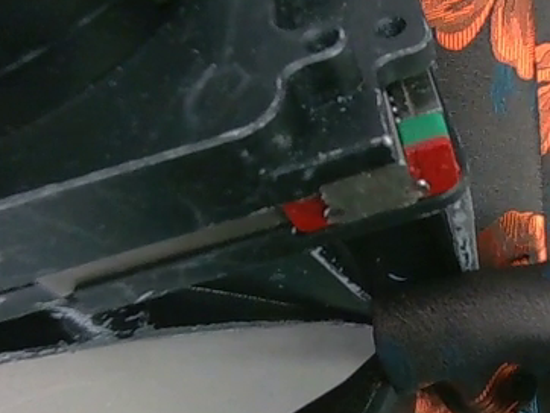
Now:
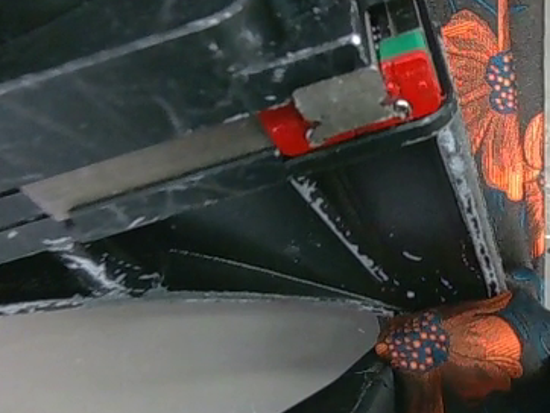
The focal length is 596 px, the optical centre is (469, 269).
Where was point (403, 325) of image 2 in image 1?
moved
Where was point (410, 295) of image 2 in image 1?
moved
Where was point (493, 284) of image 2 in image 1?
moved
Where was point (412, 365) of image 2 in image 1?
moved
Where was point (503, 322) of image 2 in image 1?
moved
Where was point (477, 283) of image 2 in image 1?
moved
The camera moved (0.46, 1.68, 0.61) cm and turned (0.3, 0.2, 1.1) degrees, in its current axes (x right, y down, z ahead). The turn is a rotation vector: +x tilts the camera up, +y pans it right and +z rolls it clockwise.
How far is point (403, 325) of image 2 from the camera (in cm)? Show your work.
Match in image 1: it moved, so can't triangulate
Estimated depth ≈ 12.7 cm
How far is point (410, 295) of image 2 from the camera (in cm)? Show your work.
Match in image 1: it moved, so can't triangulate
Estimated depth ≈ 13.0 cm
